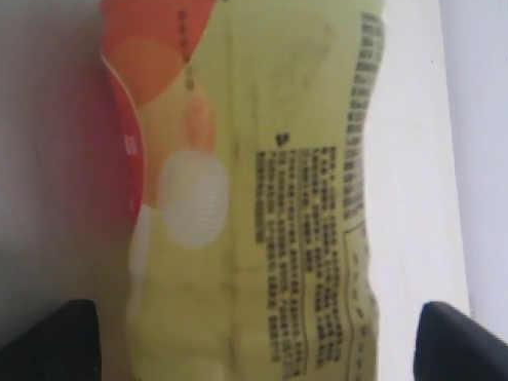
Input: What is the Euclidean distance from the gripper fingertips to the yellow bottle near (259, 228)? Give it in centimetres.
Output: 3.5
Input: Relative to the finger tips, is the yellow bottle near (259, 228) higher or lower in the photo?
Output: higher
